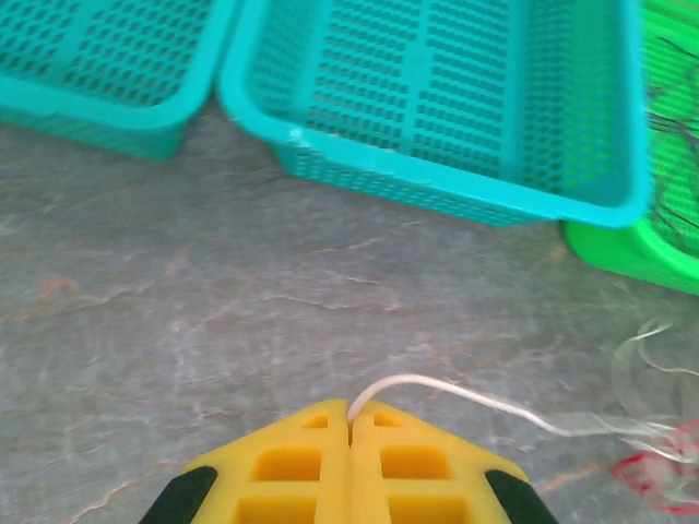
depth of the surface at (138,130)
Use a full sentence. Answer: The surface at (138,130) is at a depth of 21 centimetres.
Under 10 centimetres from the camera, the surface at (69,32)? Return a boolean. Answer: False
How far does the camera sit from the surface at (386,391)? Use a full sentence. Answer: Judging by eye, the surface at (386,391) is 30 centimetres from the camera.
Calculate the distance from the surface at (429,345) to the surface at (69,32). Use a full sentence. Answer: The distance from the surface at (429,345) to the surface at (69,32) is 36 centimetres.
